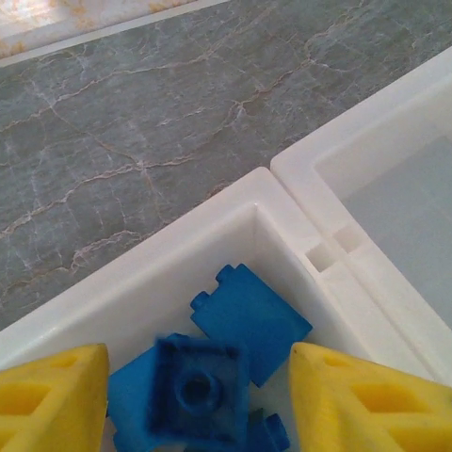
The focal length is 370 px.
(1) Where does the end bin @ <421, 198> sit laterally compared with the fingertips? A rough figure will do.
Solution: The left/right displacement of the end bin @ <421, 198> relative to the tool tip is 112 mm to the right.
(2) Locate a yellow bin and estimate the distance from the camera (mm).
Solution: I don't see the yellow bin anywhere in the frame.
